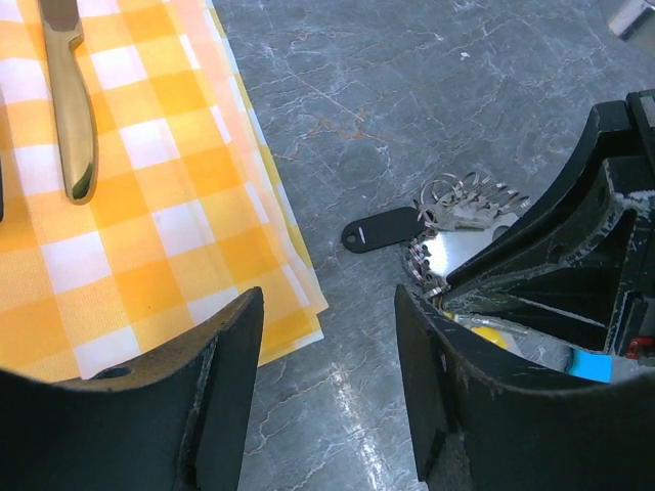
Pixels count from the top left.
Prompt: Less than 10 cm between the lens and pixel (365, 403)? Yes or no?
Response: No

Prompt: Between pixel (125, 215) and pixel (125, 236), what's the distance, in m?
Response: About 0.012 m

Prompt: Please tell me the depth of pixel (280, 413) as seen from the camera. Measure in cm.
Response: About 19.7 cm

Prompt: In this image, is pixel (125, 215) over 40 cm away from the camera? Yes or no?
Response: No

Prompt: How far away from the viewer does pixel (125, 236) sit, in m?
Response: About 0.198 m

